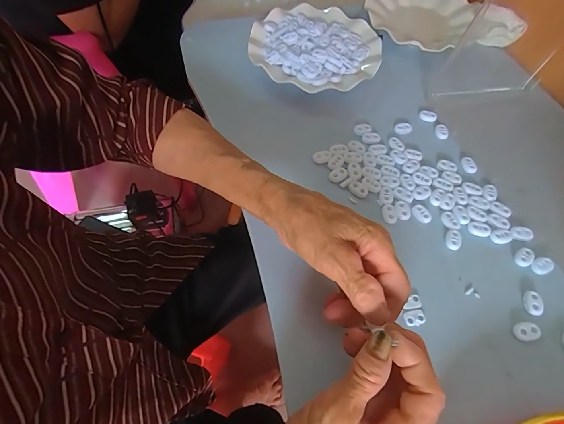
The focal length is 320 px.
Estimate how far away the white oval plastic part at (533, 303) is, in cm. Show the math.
Edge pixels: (533, 291), (533, 315)
Physical size: about 2.2 cm
Apparent size = 315 - 291 = 24 px
Distance from the camera = focal length * physical size / apparent size = 320 * 2.2 / 24 = 29.3 cm
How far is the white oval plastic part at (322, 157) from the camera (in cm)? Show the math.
Edge pixels: (312, 156), (332, 156)
Physical size: about 2.3 cm
Apparent size = 332 - 312 = 20 px
Distance from the camera = focal length * physical size / apparent size = 320 * 2.3 / 20 = 36.8 cm
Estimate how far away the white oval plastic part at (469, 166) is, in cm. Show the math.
Edge pixels: (469, 156), (469, 173)
Physical size: about 2.0 cm
Apparent size = 173 - 156 = 17 px
Distance from the camera = focal length * physical size / apparent size = 320 * 2.0 / 17 = 37.6 cm
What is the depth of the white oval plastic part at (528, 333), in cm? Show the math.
Edge pixels: (512, 331), (541, 331)
Physical size: about 2.5 cm
Apparent size = 541 - 512 = 29 px
Distance from the camera = focal length * physical size / apparent size = 320 * 2.5 / 29 = 27.6 cm
